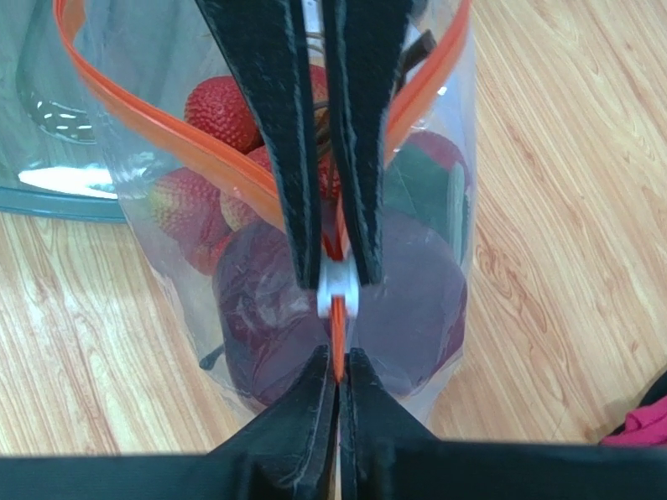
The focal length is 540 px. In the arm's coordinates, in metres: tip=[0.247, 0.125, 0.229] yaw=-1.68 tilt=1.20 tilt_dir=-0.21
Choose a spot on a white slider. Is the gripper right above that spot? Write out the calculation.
White slider: pixel (337, 283)
Spot straight below the gripper: (255, 423)
Error right in the image ≈ -0.008 m (as if seen from straight overhead; perspective puts the point's pixel right of the landing spot)
Error up in the image ≈ 0.010 m
Image right, in the arm's axes = (cos(yaw), sin(yaw)) = (cos(-1.68), sin(-1.68)) = (-0.109, -0.994)
Image up, in the arm's axes = (-sin(yaw), cos(yaw)) = (0.994, -0.109)
Move = error right × image right + error up × image up = -0.008 × (-0.109, -0.994) + 0.010 × (0.994, -0.109) = (0.011, 0.007) m
New position = tip + move = (0.247, 0.125) + (0.011, 0.007) = (0.258, 0.132) m
Distance to move = √(0.011² + 0.007²) = 0.013 m
Lined up (within 0.02 m)? 0.013 < 0.02, so yes
